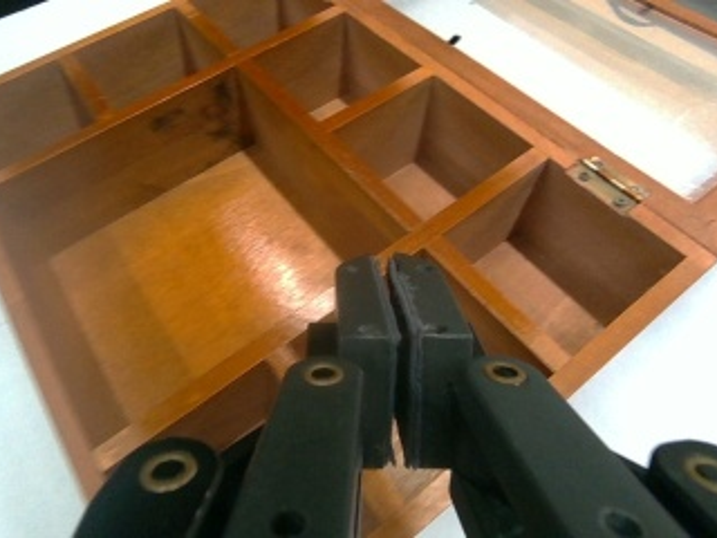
Q1. Is the spot at (429, 326) nearer the camera than the wooden box @ (205, 225), or is it the reverse?
A1. The spot at (429, 326).

Q2. Could you work out the distance between the spot at (198, 144) and the wooden box @ (205, 225)? (in metres)
A2. 0.040 metres.

Q3. Judge whether the spot at (373, 355) lies more than 0.04 metres away from the camera.
A3. Yep.

Q4. The spot at (61, 144) closer than the spot at (198, 144)?
A4. Yep.

